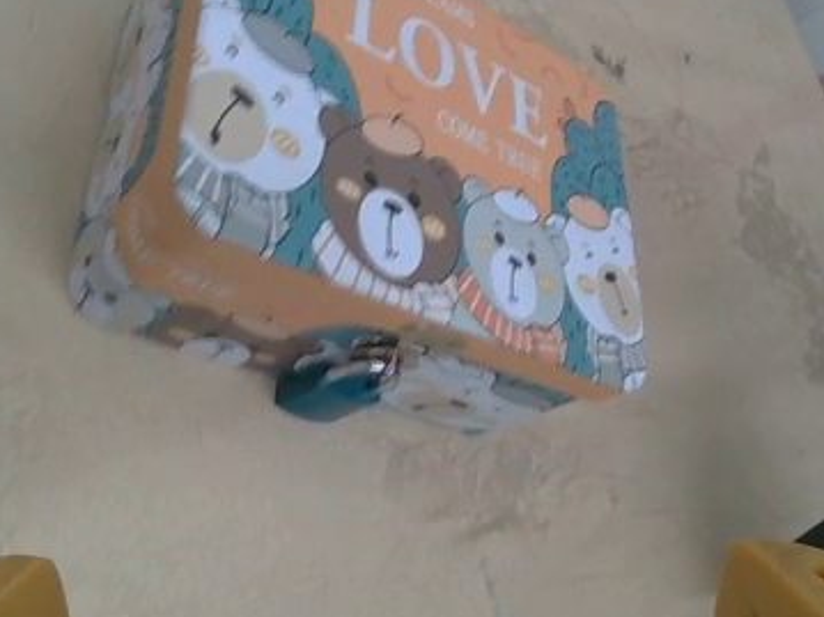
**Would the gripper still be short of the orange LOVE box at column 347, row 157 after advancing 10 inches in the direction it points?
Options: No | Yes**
No

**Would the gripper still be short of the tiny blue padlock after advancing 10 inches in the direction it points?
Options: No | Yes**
No

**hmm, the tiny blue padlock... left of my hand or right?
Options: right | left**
left

